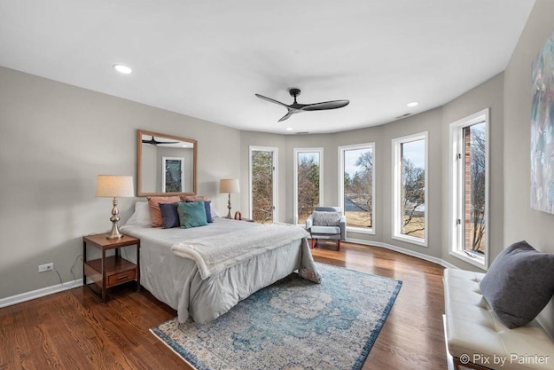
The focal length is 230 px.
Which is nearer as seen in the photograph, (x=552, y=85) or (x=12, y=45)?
(x=552, y=85)

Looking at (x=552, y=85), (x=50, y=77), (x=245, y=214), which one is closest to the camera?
(x=552, y=85)

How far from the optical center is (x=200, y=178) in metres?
4.48

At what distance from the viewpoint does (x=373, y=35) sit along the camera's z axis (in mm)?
1943

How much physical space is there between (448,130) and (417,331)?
3.01 meters

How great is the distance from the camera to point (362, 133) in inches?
204

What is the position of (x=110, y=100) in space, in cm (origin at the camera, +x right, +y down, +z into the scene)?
(-232, -117, 328)

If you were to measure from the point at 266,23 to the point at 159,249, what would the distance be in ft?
7.80

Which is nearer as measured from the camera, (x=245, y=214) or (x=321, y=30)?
(x=321, y=30)

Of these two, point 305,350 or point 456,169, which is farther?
point 456,169

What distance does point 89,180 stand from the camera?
3085mm

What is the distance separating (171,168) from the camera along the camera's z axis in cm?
397

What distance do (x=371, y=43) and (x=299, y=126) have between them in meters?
2.92

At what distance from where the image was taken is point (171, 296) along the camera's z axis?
7.69 feet

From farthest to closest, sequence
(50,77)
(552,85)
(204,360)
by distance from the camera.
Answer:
(50,77) → (204,360) → (552,85)

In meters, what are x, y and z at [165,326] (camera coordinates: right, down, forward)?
(-1.01, 1.28, 2.12)

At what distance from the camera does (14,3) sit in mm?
1645

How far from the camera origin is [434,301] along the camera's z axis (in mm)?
2593

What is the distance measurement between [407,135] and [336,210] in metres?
2.03

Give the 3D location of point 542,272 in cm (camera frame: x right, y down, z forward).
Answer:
(150, 49, 130)

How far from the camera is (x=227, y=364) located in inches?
66.5

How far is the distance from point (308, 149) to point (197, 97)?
10.1ft

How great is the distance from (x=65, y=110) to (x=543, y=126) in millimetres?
4531
